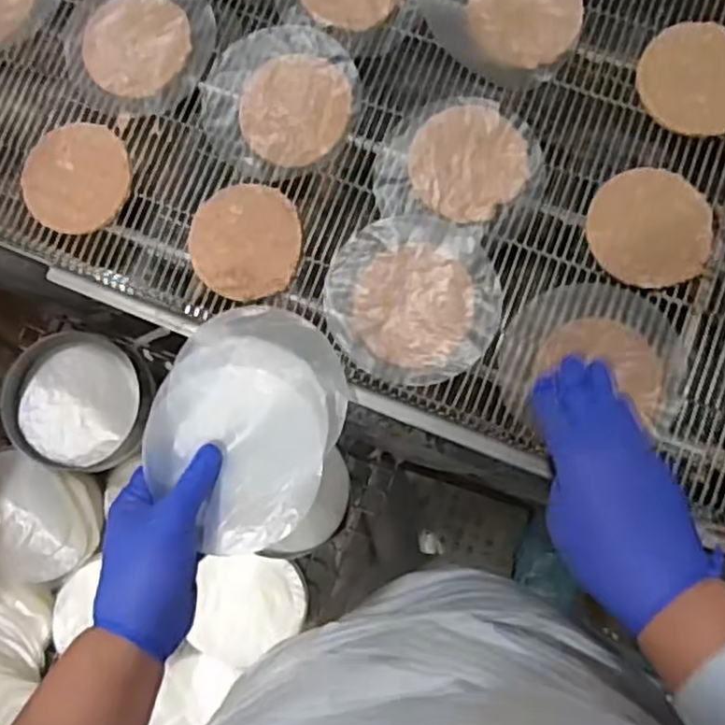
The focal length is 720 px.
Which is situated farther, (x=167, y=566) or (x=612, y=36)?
(x=612, y=36)

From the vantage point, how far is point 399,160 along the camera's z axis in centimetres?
53.7

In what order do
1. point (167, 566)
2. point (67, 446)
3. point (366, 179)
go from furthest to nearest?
1. point (67, 446)
2. point (366, 179)
3. point (167, 566)

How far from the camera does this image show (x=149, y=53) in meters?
0.54

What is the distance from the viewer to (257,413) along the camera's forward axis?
48.4 cm

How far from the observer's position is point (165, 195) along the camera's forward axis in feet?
1.78

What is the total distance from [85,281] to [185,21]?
0.22 meters

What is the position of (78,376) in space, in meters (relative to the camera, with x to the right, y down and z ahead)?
(-0.311, 0.015, 0.772)

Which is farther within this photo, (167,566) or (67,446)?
(67,446)

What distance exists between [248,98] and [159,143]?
0.255ft

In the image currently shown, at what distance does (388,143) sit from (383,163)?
0.02 meters

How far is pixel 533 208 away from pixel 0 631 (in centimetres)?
69.8

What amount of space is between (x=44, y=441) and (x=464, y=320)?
49.2cm

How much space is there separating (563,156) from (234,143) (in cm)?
25.0

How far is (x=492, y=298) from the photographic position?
0.53m

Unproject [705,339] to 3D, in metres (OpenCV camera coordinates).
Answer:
(0.242, -0.017, 0.530)

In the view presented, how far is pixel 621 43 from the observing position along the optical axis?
0.55 metres

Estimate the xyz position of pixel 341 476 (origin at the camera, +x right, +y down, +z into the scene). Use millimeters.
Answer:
(-23, 117, 751)

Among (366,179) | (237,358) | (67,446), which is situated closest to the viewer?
(237,358)

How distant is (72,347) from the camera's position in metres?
0.77

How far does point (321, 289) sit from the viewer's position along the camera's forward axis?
1.730 ft

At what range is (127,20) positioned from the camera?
1.794 feet
